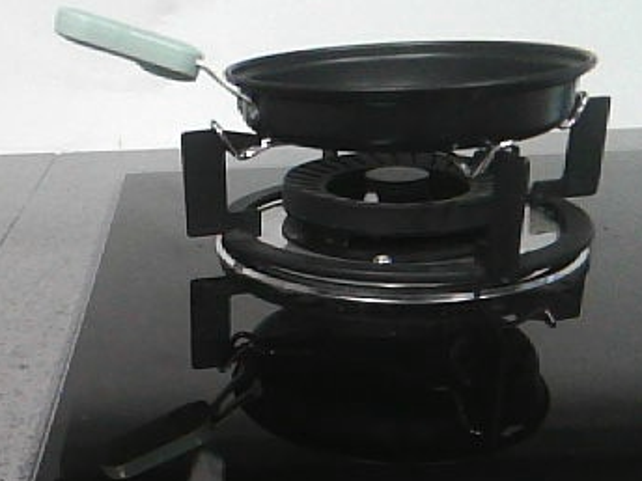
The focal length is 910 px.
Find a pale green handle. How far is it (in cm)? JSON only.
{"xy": [172, 58], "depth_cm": 38.5}
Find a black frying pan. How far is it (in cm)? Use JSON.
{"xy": [525, 90], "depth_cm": 35.1}
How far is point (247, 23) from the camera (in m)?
0.673
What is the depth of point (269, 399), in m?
0.317
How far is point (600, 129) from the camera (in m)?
0.460
